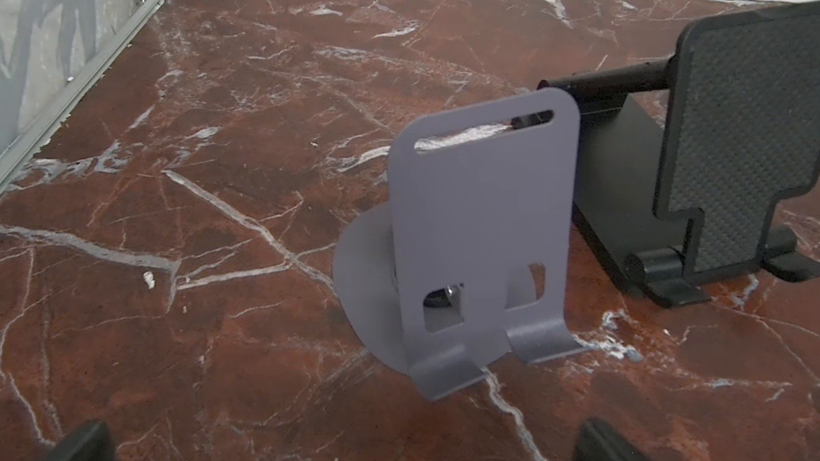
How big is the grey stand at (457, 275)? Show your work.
Physical size ≈ 8.2 cm
Edge pixels: (455, 110), (459, 388)
Size in the image = √((459 - 455)² + (388 - 110)²) = 278 px
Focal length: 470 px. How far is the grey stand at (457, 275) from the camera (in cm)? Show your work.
Distance from the camera = focal length · physical size / size in the image = 470 · 8.2 / 278 = 13.9 cm
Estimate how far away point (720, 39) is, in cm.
15.0
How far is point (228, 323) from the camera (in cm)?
19.2
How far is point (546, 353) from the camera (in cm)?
15.2
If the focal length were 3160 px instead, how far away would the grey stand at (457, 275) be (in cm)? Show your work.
Distance from the camera = focal length · physical size / size in the image = 3160 · 8.2 / 278 = 93.2 cm
